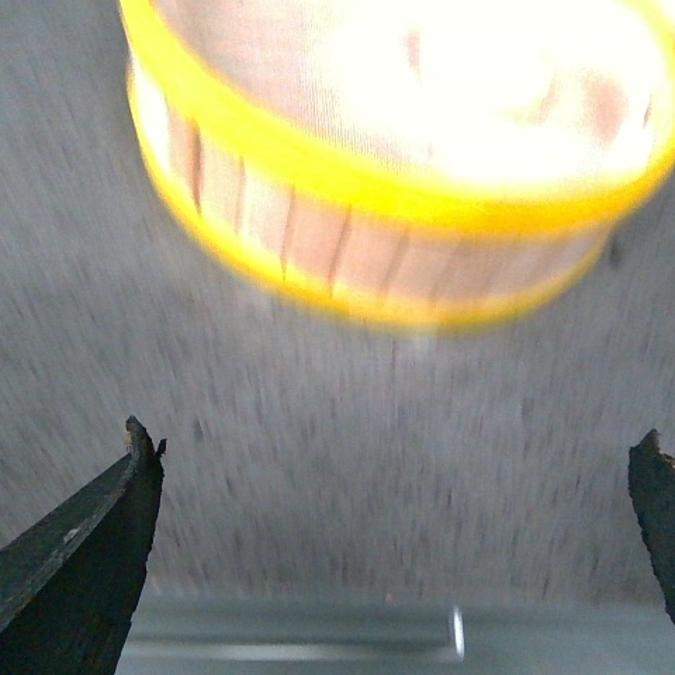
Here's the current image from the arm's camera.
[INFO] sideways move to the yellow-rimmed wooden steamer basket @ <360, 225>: 0.1 in to the left.
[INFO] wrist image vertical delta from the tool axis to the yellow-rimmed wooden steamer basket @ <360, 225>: 0.8 in up.
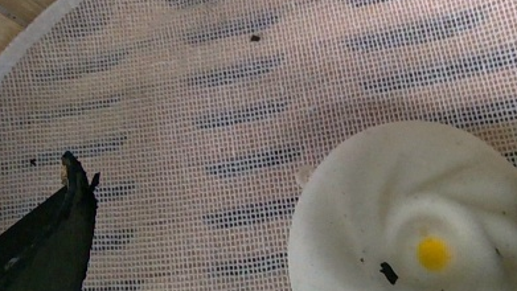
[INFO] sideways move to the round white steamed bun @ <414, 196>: 0.8 in to the right.
